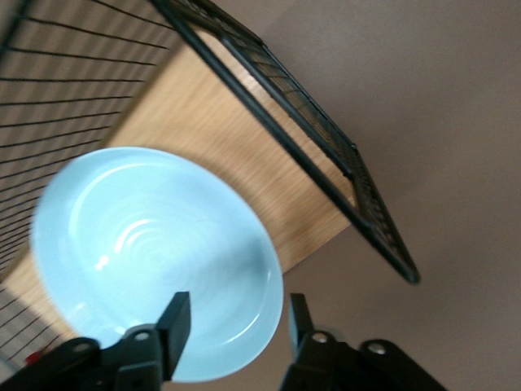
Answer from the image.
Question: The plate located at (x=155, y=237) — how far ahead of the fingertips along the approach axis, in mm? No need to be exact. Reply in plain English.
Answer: Close to 75 millimeters.

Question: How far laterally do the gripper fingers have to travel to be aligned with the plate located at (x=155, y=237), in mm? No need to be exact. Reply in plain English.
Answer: Roughly 69 millimeters to the left for the plate located at (x=155, y=237).

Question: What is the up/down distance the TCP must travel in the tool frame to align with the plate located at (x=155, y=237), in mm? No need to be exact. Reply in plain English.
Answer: Just 21 millimeters up.

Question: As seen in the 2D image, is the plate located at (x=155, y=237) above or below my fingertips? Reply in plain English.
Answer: The plate located at (x=155, y=237) appears above the fingertips in the 2D image.

